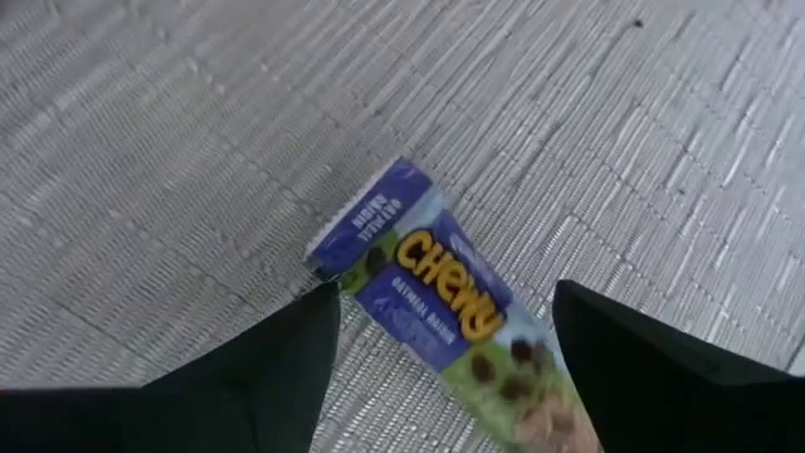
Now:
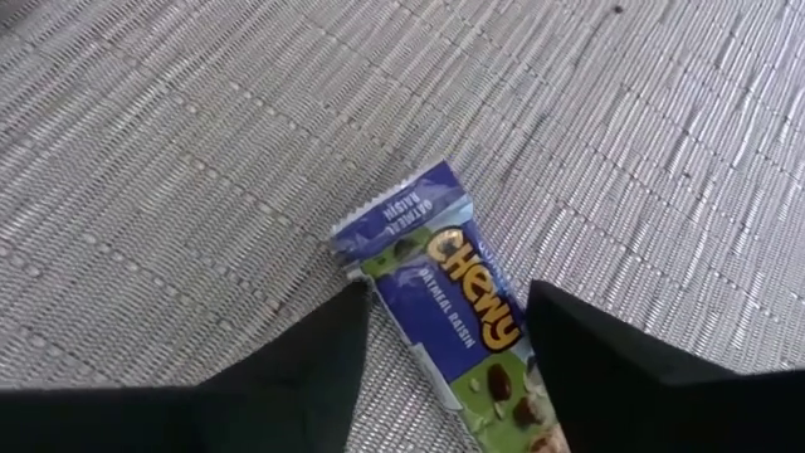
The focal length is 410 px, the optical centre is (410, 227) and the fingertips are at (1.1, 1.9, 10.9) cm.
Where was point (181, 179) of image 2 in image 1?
[208, 160]
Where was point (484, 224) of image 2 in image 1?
[494, 227]
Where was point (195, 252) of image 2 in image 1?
[219, 234]
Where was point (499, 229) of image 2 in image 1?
[508, 232]
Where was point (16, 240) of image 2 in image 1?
[43, 212]
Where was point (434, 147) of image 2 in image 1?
[455, 148]
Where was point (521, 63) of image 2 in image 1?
[543, 69]
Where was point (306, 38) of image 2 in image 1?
[337, 23]
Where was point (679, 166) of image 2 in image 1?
[676, 182]
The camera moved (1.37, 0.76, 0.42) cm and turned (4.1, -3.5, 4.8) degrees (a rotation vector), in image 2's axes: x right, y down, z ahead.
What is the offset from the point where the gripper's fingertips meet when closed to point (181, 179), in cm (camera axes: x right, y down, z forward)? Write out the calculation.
Same point in image 1: (208, 160)
Lens distortion: small
Without the rotation = (208, 160) rotated by (-4.1, 3.5, -4.8) degrees = (236, 207)
Shift in x = 236 - 181 = 55 px
Pixels from centre = 236 - 410 = -174 px
Depth = (focal length × move right - pixels from centre × move ahead) / shift = (410 × 1.37 - (-174) × 0.42) / 55 = (561.7 - (-73.08)) / 55 = 634.78 / 55 = 11.5 cm
Right of the camera = (x - centre x) × depth / focal length = (181 - 410) × 11.5 / 410 = -6.4 cm
Down from the camera = (y - centre y) × depth / focal length = (179 - 227) × 11.5 / 410 = -1.3 cm
From the fingertips = (right, down, depth) - fingertips = (-6.4, -1.3, 11.5) - (1.1, 1.9, 10.9) = (-7.5, -3.2, 0.6) cm
Is that point where the fingertips would close? no
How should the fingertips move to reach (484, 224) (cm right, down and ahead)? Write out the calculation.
Same point in image 1: (494, 227)
Lens distortion: small
Without the rotation = (494, 227) rotated by (-4.1, 3.5, -4.8) degrees = (522, 248)
Shift in x = 522 - 484 = 38 px
Pixels from centre = 522 - 410 = 112 px
Depth = (focal length × move right - pixels from centre × move ahead) / shift = (410 × 1.37 - 112 × 0.42) / 38 = (561.7 - 47.04) / 38 = 514.66 / 38 = 13.5 cm
Right of the camera = (x - centre x) × depth / focal length = (484 - 410) × 13.5 / 410 = 2.4 cm
Down from the camera = (y - centre y) × depth / focal length = (224 - 227) × 13.5 / 410 = -0.1 cm
From the fingertips = (right, down, depth) - fingertips = (2.4, -0.1, 13.5) - (1.1, 1.9, 10.9) = (1.3, -2.0, 2.6) cm
Is that point where the fingertips would close? no
